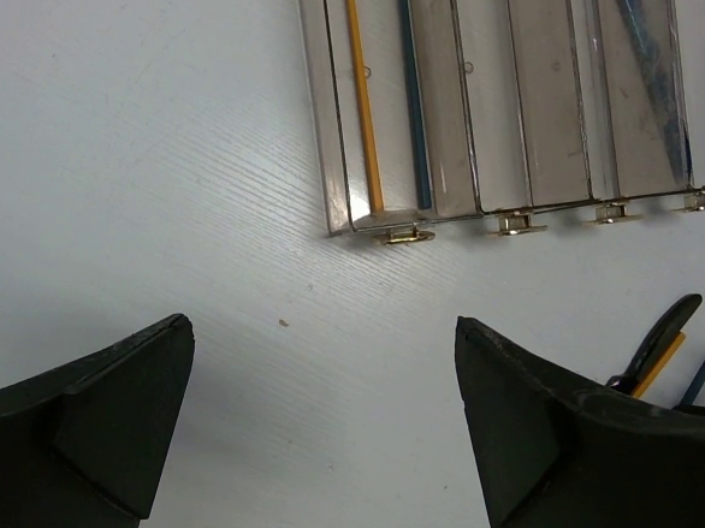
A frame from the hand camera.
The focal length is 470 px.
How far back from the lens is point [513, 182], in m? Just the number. 0.357
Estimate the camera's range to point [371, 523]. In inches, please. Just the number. 12.8
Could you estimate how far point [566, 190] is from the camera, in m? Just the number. 0.368
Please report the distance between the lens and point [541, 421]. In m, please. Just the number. 0.084
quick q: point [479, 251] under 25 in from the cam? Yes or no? yes
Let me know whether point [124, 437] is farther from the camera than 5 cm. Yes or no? yes
